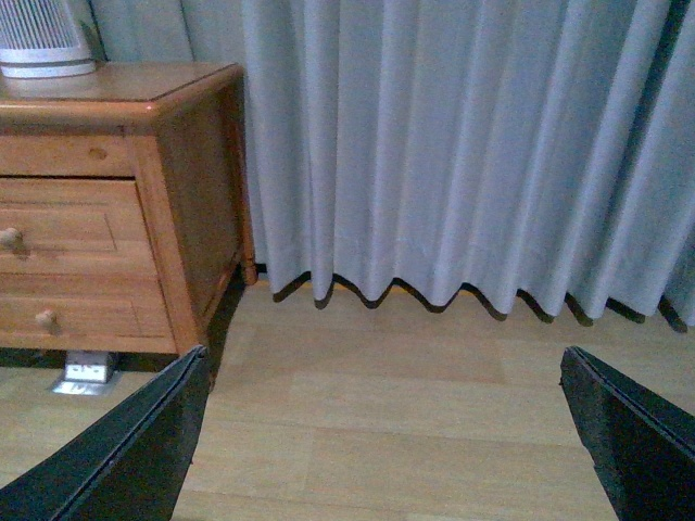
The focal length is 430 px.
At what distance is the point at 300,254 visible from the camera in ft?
3.17

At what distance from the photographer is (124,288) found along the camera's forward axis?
60.8 centimetres

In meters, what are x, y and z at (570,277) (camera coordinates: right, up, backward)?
(0.485, -0.025, -0.935)

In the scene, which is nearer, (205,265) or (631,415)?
(631,415)

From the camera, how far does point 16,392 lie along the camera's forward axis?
0.80m

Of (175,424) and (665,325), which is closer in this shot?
(175,424)

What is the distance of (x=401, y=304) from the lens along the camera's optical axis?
105.2 cm

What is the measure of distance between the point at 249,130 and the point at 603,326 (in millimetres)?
883

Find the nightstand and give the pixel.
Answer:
(191, 163)

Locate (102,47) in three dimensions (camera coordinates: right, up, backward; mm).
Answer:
(-454, 405, -794)

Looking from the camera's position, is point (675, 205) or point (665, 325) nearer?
point (675, 205)

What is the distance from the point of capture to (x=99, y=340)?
25.83 inches

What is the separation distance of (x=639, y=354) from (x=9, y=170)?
1137mm

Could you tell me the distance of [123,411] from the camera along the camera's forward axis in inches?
3.01

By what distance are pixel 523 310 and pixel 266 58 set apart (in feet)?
2.58

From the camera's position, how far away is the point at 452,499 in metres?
0.62

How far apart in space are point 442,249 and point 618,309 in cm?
50.0

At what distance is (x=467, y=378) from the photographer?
83.9 cm
